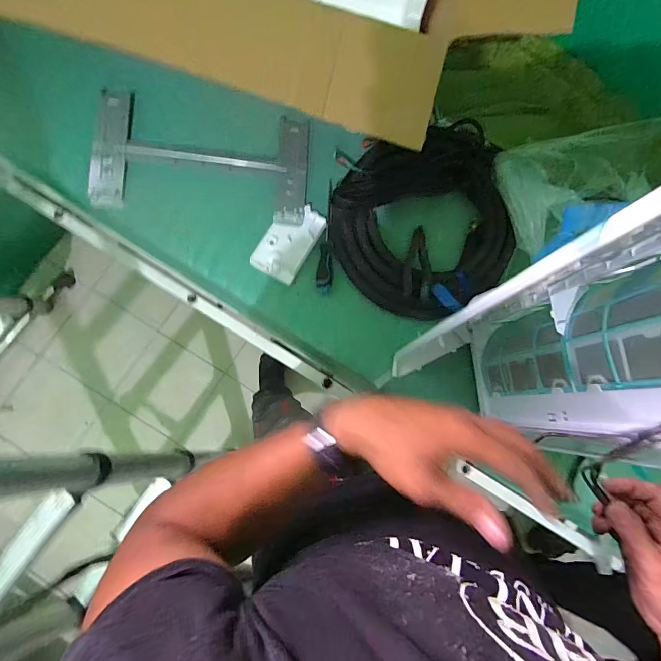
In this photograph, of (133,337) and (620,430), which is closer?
(620,430)

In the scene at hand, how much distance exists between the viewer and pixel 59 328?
1.365 metres

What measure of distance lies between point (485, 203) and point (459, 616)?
78.1cm

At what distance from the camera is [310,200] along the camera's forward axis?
0.810 m

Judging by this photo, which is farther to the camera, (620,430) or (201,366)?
(201,366)

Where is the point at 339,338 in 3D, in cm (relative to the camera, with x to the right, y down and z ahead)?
(2.0, 1.6, 80.7)

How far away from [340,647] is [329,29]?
0.746 m

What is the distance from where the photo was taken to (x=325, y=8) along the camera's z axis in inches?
23.28

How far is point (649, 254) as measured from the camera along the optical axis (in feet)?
1.330

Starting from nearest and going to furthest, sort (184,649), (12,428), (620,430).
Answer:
(184,649) < (620,430) < (12,428)

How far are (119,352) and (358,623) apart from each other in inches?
55.35

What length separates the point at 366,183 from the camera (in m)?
0.784

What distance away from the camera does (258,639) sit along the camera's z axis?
0.191 m

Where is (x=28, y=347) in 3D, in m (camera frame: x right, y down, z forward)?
(-1.054, 0.061, 1.335)

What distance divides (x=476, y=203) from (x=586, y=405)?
50.2 cm

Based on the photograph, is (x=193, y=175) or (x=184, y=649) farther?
(x=193, y=175)

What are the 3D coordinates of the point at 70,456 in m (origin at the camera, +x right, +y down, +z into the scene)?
(-0.435, 0.212, 0.642)

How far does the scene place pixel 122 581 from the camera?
0.959 feet

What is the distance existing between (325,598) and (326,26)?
73.0 centimetres

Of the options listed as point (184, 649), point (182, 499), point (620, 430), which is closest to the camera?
point (184, 649)

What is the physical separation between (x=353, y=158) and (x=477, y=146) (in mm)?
265

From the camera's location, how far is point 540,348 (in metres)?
0.593

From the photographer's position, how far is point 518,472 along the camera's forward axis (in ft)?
0.901
